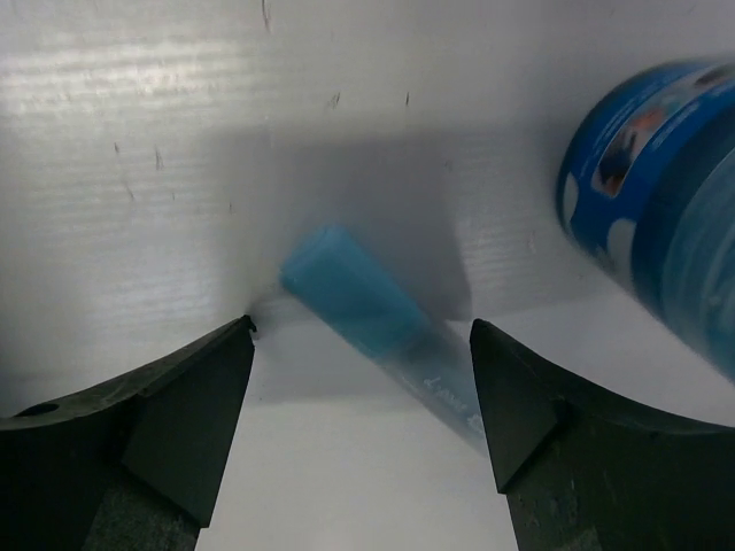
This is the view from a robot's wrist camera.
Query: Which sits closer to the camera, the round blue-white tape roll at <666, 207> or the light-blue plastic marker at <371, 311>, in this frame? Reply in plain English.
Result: Should be the round blue-white tape roll.
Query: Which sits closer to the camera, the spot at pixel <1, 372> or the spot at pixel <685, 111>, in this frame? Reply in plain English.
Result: Should be the spot at pixel <685, 111>.
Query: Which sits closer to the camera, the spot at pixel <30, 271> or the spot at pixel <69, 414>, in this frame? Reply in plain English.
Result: Should be the spot at pixel <69, 414>.
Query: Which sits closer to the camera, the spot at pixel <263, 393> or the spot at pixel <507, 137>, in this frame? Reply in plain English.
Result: Should be the spot at pixel <507, 137>.
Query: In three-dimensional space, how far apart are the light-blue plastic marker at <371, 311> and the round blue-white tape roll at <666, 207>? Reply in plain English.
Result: ~3 inches
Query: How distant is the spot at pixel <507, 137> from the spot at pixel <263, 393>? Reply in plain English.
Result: It's about 5 inches.
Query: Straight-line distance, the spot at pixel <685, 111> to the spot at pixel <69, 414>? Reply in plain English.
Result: Looks like 5 inches.
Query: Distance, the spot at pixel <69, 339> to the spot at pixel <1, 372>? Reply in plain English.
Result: About 1 inch apart.
